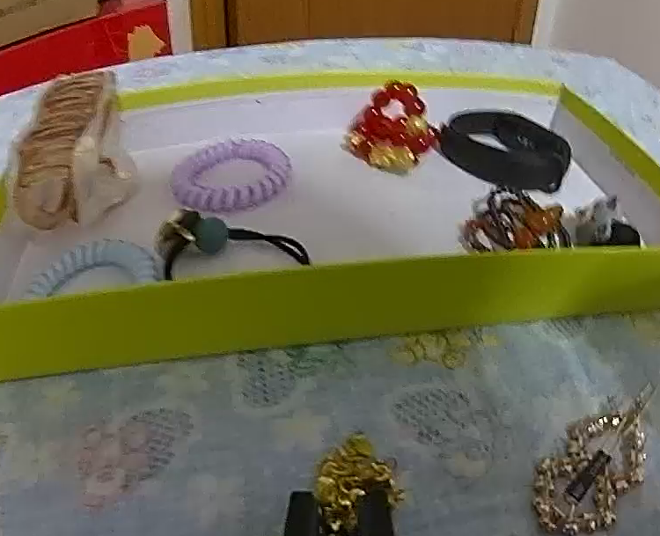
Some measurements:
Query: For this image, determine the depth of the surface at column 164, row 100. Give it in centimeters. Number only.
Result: 25.7
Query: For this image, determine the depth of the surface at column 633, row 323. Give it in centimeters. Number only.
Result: 18.0
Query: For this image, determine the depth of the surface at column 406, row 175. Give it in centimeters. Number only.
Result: 24.6
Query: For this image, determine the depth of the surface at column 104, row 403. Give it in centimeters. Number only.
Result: 14.9
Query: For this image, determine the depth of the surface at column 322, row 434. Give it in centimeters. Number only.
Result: 14.2
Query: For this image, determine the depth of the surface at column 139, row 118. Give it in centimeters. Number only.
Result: 25.7
